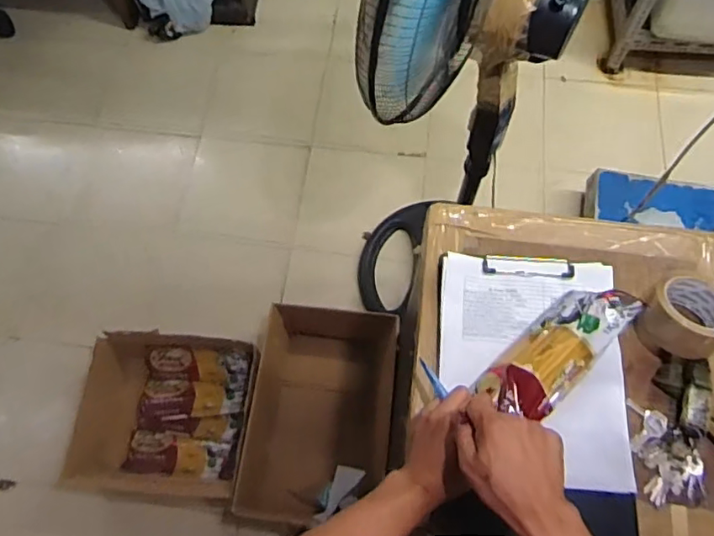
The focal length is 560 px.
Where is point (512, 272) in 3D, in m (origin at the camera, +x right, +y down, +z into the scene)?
(0.212, 0.006, 0.766)

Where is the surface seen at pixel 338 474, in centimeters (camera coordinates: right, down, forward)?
(-4.8, 52.7, 141.6)

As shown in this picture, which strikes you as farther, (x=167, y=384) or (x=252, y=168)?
(x=252, y=168)

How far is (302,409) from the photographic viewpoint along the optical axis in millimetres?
1561

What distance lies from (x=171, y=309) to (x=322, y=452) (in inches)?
28.36

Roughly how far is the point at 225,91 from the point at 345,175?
64.6 centimetres

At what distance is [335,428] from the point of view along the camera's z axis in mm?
1611

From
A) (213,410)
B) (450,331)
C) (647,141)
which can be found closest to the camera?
(450,331)

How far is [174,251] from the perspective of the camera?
198.0 centimetres

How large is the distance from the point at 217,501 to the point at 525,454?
1.218 metres

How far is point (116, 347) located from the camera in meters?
1.529

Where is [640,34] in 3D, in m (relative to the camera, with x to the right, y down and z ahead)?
(0.984, -0.812, 1.972)

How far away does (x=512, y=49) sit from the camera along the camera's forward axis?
820 millimetres

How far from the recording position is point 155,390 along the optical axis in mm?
1571

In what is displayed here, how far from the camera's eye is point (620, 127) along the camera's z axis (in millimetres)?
2142

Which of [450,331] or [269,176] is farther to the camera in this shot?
[269,176]

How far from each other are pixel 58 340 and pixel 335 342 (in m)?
0.981

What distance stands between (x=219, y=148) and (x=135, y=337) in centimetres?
84.2

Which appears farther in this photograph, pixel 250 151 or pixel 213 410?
pixel 250 151

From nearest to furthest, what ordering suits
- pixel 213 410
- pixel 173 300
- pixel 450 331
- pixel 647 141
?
pixel 450 331
pixel 213 410
pixel 173 300
pixel 647 141

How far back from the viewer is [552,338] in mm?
659

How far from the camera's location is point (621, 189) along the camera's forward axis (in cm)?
173.4

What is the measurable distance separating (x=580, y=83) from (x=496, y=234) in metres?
1.625
